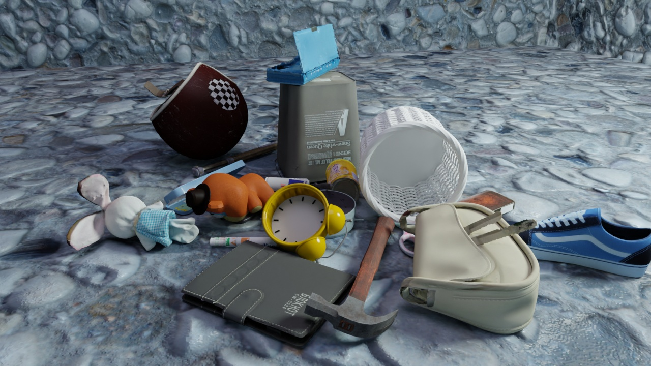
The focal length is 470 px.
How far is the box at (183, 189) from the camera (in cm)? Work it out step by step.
Edges: (165, 205), (245, 165)
Real size ≈ 19.1 cm
Size in pixels = √((245 − 165)² + (205 − 165)²) = 89 px
Depth = focal length × real size ÷ size in pixels = 470 × 19.1 ÷ 89 = 100.9 cm
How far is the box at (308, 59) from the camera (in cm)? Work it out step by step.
Edges: (268, 68), (335, 67)
Real size ≈ 15.1 cm
Size in pixels = √((335 − 268)² + (68 − 67)²) = 67 px
Depth = focal length × real size ÷ size in pixels = 470 × 15.1 ÷ 67 = 105.9 cm
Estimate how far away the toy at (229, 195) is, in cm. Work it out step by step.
Edges: (185, 194), (272, 194)
Real size ≈ 16.3 cm
Size in pixels = 272 − 185 = 87 px
Depth = focal length × real size ÷ size in pixels = 470 × 16.3 ÷ 87 = 88.1 cm
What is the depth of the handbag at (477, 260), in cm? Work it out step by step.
Edges: (402, 281), (539, 281)
Real size ≈ 20.0 cm
Size in pixels = 539 − 402 = 137 px
Depth = focal length × real size ÷ size in pixels = 470 × 20.0 ÷ 137 = 68.6 cm
